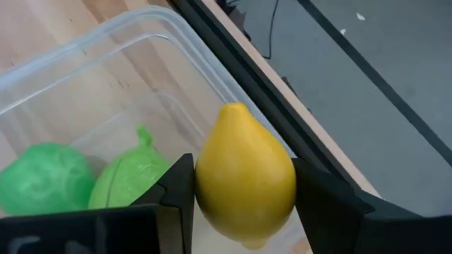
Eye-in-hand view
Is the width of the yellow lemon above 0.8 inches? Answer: Yep
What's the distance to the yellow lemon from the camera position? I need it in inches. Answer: Its depth is about 3 inches.
